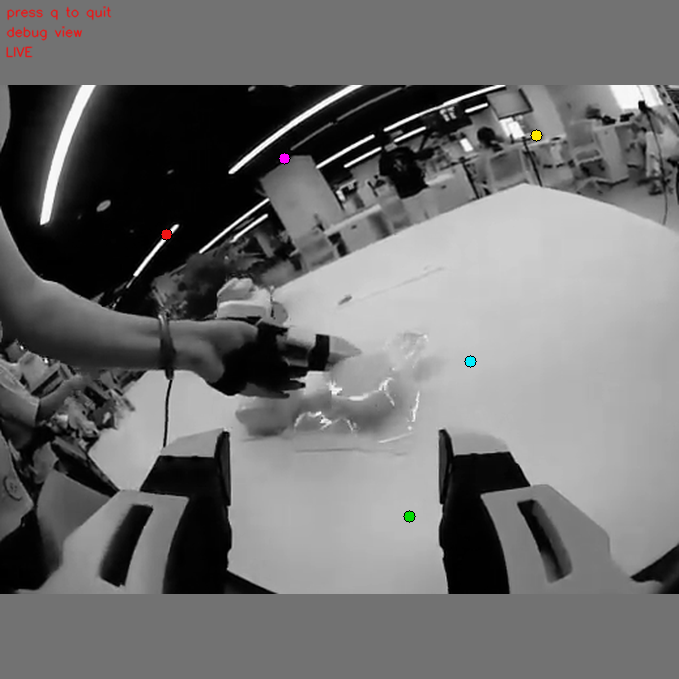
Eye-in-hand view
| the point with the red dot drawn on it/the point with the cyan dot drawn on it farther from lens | the point with the red dot drawn on it |
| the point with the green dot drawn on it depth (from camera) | 0.17 metres |
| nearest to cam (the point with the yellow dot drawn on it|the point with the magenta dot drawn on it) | the point with the yellow dot drawn on it |
